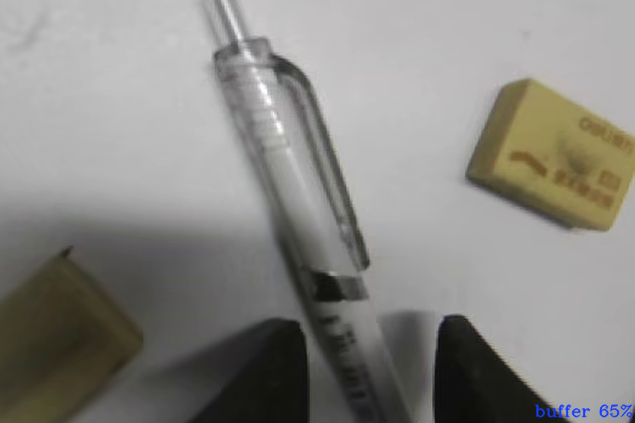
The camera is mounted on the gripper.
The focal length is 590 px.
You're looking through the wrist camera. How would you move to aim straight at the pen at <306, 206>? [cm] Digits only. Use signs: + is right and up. [-1.2, 3.3]
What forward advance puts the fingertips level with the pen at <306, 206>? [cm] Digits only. 0.7
